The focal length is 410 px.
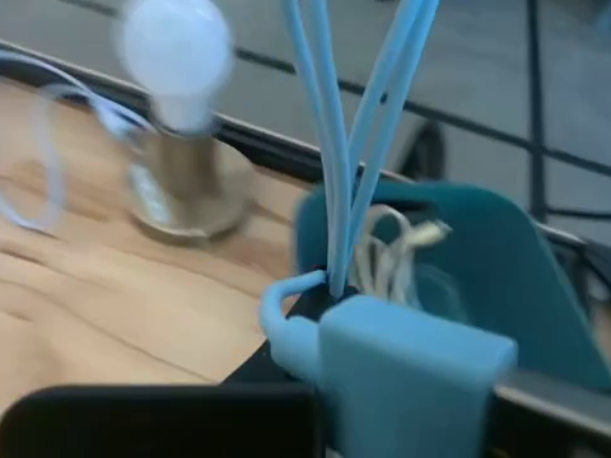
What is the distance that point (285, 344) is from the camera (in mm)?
70

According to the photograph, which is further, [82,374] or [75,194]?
[75,194]

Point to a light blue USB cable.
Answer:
(331, 153)

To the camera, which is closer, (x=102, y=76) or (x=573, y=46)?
(x=102, y=76)

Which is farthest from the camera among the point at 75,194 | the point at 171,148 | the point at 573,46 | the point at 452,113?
the point at 573,46

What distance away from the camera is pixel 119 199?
0.306 meters

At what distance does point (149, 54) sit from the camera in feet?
0.655

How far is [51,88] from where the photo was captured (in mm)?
355

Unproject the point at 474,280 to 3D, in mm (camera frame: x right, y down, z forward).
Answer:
(113, 35, 281)

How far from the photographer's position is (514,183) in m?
1.656

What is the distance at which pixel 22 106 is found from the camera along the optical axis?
347mm

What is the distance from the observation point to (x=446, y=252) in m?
0.289

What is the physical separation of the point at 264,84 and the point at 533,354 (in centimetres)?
181.0

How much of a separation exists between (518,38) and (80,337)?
2.774m

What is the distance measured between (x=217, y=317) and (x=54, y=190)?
0.527 ft

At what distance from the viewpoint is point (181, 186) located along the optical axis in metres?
0.286

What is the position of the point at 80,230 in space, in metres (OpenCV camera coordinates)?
(-0.158, 0.001, 0.286)

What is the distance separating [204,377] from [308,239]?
4.02 inches
